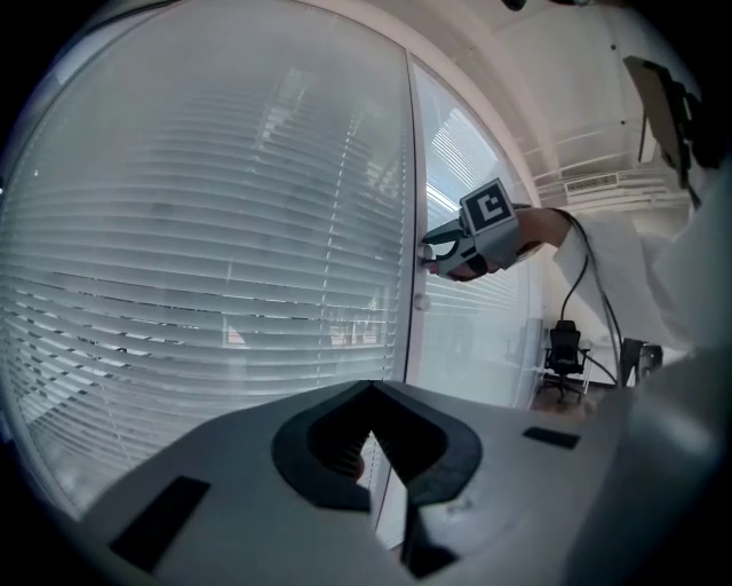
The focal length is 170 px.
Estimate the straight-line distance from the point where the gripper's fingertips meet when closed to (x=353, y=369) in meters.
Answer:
0.197

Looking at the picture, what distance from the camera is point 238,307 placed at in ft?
0.668

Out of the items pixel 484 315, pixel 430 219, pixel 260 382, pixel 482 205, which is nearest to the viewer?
pixel 482 205

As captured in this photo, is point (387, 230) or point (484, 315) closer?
point (387, 230)

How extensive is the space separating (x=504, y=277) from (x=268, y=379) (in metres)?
0.916

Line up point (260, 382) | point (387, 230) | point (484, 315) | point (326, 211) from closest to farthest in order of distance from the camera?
point (260, 382) < point (326, 211) < point (387, 230) < point (484, 315)

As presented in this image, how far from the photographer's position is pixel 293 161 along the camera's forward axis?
235 millimetres

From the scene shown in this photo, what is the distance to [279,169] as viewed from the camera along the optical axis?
225 millimetres

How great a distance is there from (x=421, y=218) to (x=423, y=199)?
0.050 m

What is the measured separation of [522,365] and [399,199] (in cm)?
138.7

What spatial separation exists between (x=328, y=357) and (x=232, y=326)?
15.1 centimetres

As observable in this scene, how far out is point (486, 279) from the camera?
549mm

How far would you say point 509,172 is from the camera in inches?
37.97

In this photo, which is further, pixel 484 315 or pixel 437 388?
pixel 484 315

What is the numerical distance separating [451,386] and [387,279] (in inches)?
14.71

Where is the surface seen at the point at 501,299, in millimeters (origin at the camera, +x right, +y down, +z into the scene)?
(577, 21, 634)

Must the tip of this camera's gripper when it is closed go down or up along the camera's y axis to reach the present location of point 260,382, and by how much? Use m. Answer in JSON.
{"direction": "down", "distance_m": 0.076}

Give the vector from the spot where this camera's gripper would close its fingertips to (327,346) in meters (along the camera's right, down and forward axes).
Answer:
(-0.072, 0.030, 0.157)

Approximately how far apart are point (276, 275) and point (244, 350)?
0.117 m

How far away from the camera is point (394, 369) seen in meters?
0.323

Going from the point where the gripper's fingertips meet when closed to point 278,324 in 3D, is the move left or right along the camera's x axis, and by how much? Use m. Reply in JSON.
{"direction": "left", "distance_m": 0.136}

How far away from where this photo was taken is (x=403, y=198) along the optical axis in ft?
1.138

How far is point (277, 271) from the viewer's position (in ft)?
0.758

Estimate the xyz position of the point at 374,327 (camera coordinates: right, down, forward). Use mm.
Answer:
(13, 61, 309)

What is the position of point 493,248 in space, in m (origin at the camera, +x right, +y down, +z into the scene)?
(0.145, -0.052, 0.170)

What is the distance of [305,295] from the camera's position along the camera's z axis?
0.826 ft

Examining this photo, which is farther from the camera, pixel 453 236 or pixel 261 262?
pixel 453 236
